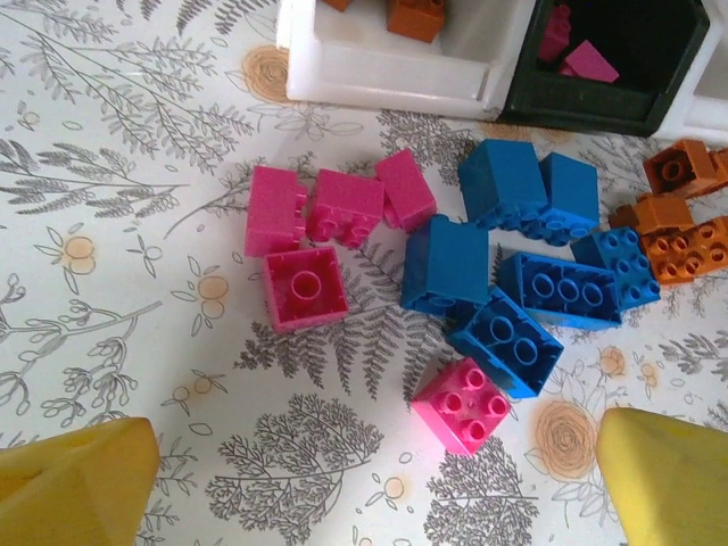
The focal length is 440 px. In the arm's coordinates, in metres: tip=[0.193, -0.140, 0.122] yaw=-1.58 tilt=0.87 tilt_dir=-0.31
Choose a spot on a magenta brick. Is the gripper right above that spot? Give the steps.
Magenta brick: pixel (458, 404)
Going straight down, the gripper lands at: (291, 439)
Offset right in the image ≈ 0.069 m
Offset up in the image ≈ 0.014 m
Image right, in the arm's axes = (cos(yaw), sin(yaw)) = (cos(-1.58), sin(-1.58)) = (-0.009, -1.000)
Image up, in the arm's axes = (-sin(yaw), cos(yaw)) = (1.000, -0.009)
Move = offset right × image right + offset up × image up = 0.069 × (-0.009, -1.000) + 0.014 × (1.000, -0.009) = (0.013, -0.069) m
Target = tip + move = (0.193, -0.140) + (0.013, -0.069) = (0.206, -0.209) m
Distance to move = √(0.013² + (-0.069)²) = 0.070 m
Lined up (within 0.02 m)? 0.070 ≥ 0.02, so no
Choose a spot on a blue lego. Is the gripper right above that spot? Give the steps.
Blue lego: pixel (615, 250)
Going straight down, the gripper lands at: (291, 439)
Offset right in the image ≈ 0.180 m
Offset up in the image ≈ 0.103 m
Image right, in the arm's axes = (cos(yaw), sin(yaw)) = (cos(-1.58), sin(-1.58)) = (-0.009, -1.000)
Image up, in the arm's axes = (-sin(yaw), cos(yaw)) = (1.000, -0.009)
Move = offset right × image right + offset up × image up = 0.180 × (-0.009, -1.000) + 0.103 × (1.000, -0.009) = (0.101, -0.181) m
Target = tip + move = (0.193, -0.140) + (0.101, -0.181) = (0.294, -0.321) m
Distance to move = √(0.101² + (-0.181)²) = 0.207 m
Lined up (within 0.02 m)? 0.207 ≥ 0.02, so no
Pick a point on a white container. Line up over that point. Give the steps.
White container: pixel (345, 61)
Going straight down, the gripper lands at: (291, 439)
Offset right in the image ≈ 0.008 m
Offset up in the image ≈ 0.171 m
Image right, in the arm's axes = (cos(yaw), sin(yaw)) = (cos(-1.58), sin(-1.58)) = (-0.009, -1.000)
Image up, in the arm's axes = (-sin(yaw), cos(yaw)) = (1.000, -0.009)
Move = offset right × image right + offset up × image up = 0.008 × (-0.009, -1.000) + 0.171 × (1.000, -0.009) = (0.171, -0.010) m
Target = tip + move = (0.193, -0.140) + (0.171, -0.010) = (0.364, -0.150) m
Distance to move = √(0.171² + (-0.010)²) = 0.171 m
Lined up to begin with (within 0.02 m)? 0.171 ≥ 0.02, so no
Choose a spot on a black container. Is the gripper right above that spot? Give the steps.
Black container: pixel (648, 39)
Going straight down, the gripper lands at: (291, 439)
Offset right in the image ≈ 0.205 m
Offset up in the image ≈ 0.238 m
Image right, in the arm's axes = (cos(yaw), sin(yaw)) = (cos(-1.58), sin(-1.58)) = (-0.009, -1.000)
Image up, in the arm's axes = (-sin(yaw), cos(yaw)) = (1.000, -0.009)
Move = offset right × image right + offset up × image up = 0.205 × (-0.009, -1.000) + 0.238 × (1.000, -0.009) = (0.236, -0.207) m
Target = tip + move = (0.193, -0.140) + (0.236, -0.207) = (0.429, -0.347) m
Distance to move = √(0.236² + (-0.207)²) = 0.314 m
Lined up (within 0.02 m)? 0.314 ≥ 0.02, so no
